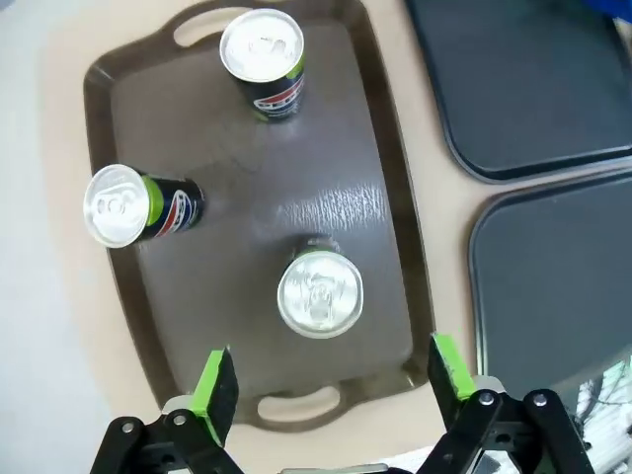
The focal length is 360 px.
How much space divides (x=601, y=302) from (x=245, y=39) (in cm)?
47.8

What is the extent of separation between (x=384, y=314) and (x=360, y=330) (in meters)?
0.027

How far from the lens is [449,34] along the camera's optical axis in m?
0.305

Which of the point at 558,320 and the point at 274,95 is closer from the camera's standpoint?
the point at 274,95

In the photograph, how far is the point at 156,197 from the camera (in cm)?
21.3

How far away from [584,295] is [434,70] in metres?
0.314

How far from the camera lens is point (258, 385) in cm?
34.2

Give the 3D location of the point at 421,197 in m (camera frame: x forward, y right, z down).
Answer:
(0.325, 0.099, -0.042)

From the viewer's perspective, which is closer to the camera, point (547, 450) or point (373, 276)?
point (547, 450)

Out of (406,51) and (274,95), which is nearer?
(274,95)

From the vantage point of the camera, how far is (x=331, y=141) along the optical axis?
0.315 meters

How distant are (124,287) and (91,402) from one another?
7.17 inches

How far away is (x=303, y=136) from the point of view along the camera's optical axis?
0.313 meters

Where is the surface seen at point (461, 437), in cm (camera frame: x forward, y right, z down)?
(7.6, 3.7, 5.0)

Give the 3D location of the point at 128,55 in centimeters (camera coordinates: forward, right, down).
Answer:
(28.3, -18.3, -18.2)

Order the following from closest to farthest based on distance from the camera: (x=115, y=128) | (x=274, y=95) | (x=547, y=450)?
(x=547, y=450) < (x=274, y=95) < (x=115, y=128)

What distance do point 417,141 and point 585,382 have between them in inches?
15.30

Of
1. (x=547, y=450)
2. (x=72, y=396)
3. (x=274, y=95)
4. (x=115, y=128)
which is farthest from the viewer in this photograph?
(x=72, y=396)

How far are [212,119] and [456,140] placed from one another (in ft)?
0.761

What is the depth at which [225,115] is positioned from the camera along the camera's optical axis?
12.13 inches

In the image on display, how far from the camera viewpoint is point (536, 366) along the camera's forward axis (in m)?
0.351

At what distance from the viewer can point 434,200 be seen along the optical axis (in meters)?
0.326

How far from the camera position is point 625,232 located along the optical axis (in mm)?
336
